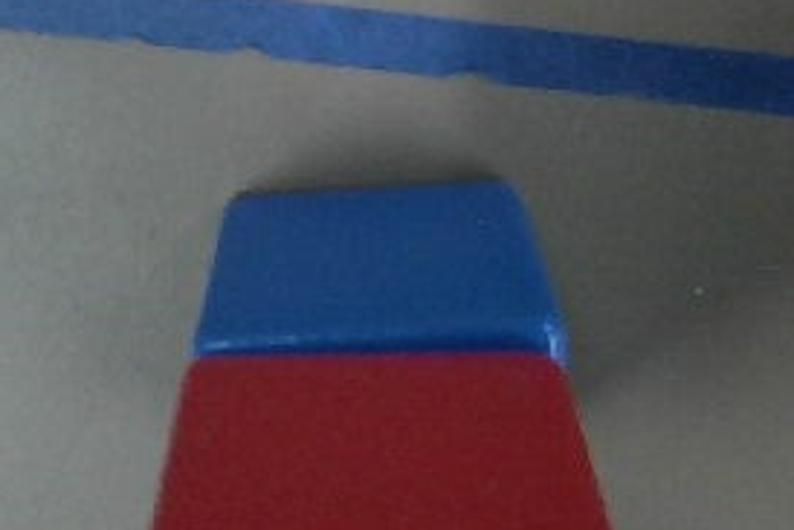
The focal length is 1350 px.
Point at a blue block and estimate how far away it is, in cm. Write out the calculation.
Position in the image: (389, 267)
Edges: (214, 266), (545, 273)
Size in the image = sqrt((545 - 214)^2 + (273 - 266)^2) = 331 px
True size ≈ 4.8 cm
Depth = focal length * true size / size in the image = 1350 * 4.8 / 331 = 19.6 cm
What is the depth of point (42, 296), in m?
0.229
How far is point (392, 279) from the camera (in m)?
0.190
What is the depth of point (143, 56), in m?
0.214
